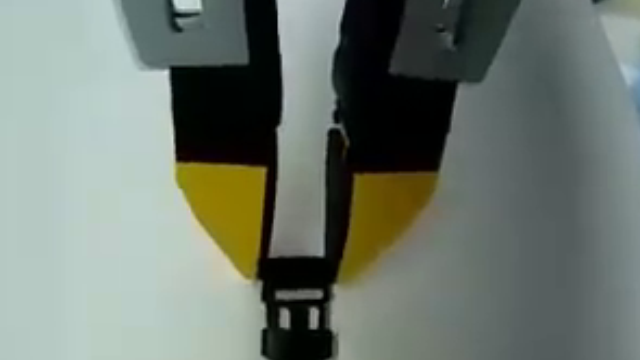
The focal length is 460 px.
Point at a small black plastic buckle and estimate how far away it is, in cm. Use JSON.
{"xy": [296, 285], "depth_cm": 13.0}
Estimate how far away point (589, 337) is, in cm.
12.4
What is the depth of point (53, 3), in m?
0.187
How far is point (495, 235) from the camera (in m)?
0.140
